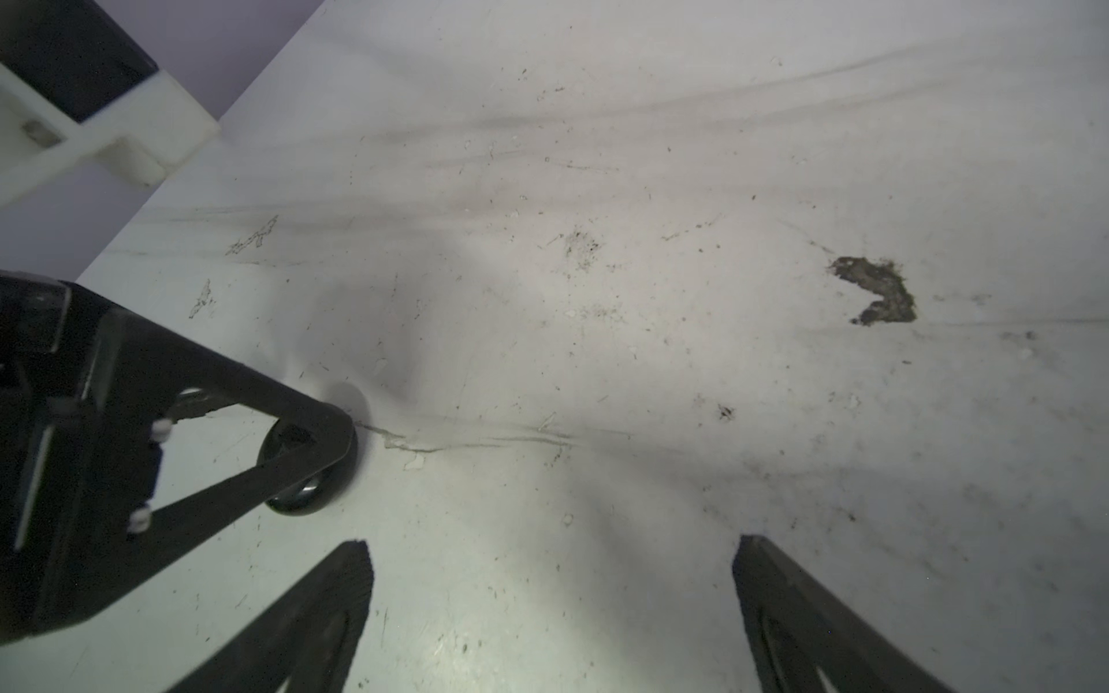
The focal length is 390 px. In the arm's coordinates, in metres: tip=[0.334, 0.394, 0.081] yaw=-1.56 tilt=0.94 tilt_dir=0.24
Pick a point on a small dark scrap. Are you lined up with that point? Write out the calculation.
Small dark scrap: pixel (875, 278)
Spot straight below the gripper: (597, 553)
Offset right in the picture: about 0.116 m
Offset up in the picture: about 0.091 m
Picture right, in the arm's axes = (cos(yaw), sin(yaw)) = (cos(-1.56), sin(-1.56)) = (0.011, -1.000)
Picture up, in the arm's axes = (-sin(yaw), cos(yaw)) = (1.000, 0.011)
Move = offset right * picture right + offset up * picture up = 0.116 * (0.011, -1.000) + 0.091 * (1.000, 0.011) = (0.092, -0.115) m
New position = tip + move = (0.334, 0.394) + (0.092, -0.115) = (0.426, 0.279) m
Distance to move = sqrt(0.092^2 + (-0.115)^2) = 0.147 m
Lined up (within 0.02 m)? 0.147 >= 0.02, so no
